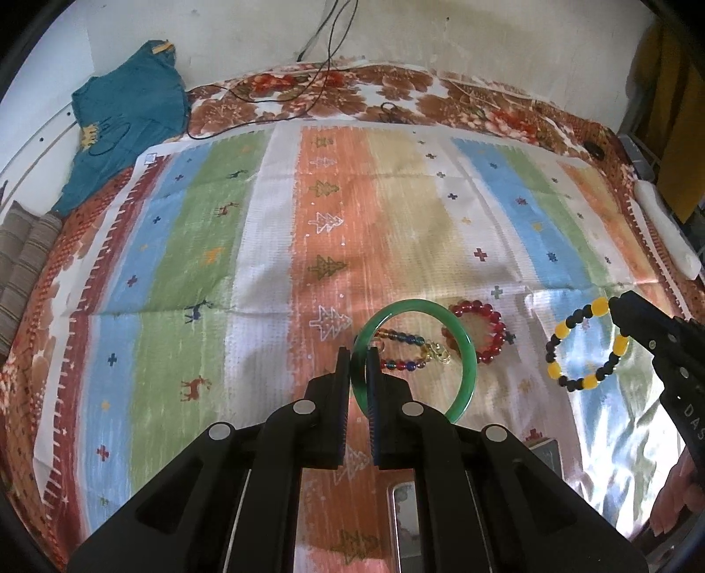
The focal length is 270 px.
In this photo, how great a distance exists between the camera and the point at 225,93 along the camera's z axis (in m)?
0.549

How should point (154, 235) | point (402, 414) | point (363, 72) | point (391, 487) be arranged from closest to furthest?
point (402, 414) < point (391, 487) < point (154, 235) < point (363, 72)

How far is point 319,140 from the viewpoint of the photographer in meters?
0.443

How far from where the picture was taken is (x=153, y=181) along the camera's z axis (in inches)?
15.49

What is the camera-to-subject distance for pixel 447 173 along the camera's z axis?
1.369 feet

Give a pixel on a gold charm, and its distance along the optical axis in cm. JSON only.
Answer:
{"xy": [439, 353], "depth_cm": 25.8}

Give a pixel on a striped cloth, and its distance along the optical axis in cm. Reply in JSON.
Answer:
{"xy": [198, 246], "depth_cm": 30.7}

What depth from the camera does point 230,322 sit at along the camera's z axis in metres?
0.255

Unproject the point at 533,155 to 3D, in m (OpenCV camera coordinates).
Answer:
(0.455, -0.349, 0.524)

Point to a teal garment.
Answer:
(128, 114)

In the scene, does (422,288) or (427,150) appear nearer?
(422,288)

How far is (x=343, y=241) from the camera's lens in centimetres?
32.4

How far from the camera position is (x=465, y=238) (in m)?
0.335

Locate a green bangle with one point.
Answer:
(461,340)

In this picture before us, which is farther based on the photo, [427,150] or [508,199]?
[427,150]

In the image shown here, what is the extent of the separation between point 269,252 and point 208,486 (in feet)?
0.940

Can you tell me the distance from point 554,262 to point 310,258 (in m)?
0.354

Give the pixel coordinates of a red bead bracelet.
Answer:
(495, 325)

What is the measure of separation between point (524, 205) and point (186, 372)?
1.798 ft

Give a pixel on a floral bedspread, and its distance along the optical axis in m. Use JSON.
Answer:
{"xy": [397, 91], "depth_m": 0.577}

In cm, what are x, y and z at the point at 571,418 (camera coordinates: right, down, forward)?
(23.6, 14.0, 20.3)

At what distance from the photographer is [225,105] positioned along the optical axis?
526 millimetres

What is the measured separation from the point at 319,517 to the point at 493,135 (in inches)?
31.45
